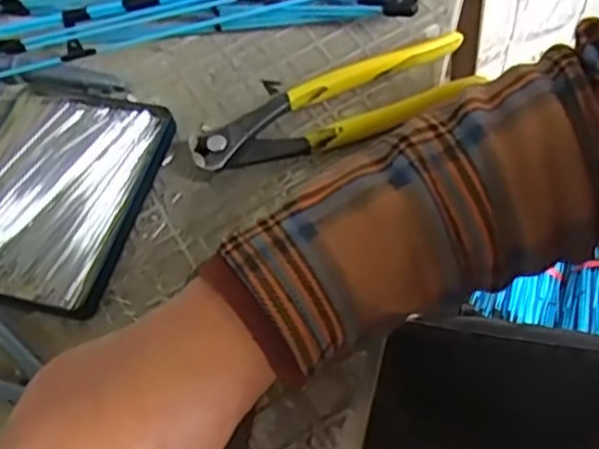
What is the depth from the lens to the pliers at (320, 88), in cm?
38.1
